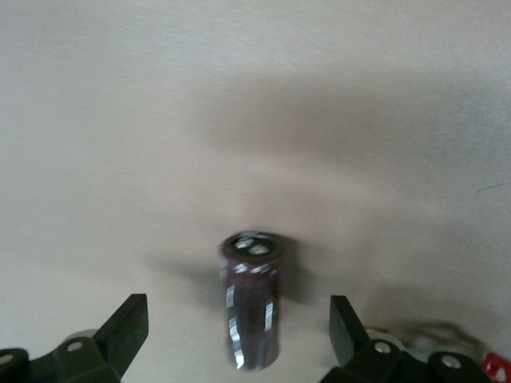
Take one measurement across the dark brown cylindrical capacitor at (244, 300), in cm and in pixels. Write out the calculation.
True size ≈ 2.4 cm
Edges: (225, 300), (278, 300)
Size in the image = 278 - 225 = 53 px
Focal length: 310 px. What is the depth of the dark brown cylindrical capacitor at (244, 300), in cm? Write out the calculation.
Distance from the camera = focal length × true size / size in the image = 310 × 2.4 / 53 = 14.0 cm
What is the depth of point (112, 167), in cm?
15.8
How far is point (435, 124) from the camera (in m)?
0.126
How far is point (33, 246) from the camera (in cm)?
18.5
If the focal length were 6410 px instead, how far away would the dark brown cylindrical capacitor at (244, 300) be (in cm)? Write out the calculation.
Distance from the camera = focal length × true size / size in the image = 6410 × 2.4 / 53 = 290.3 cm
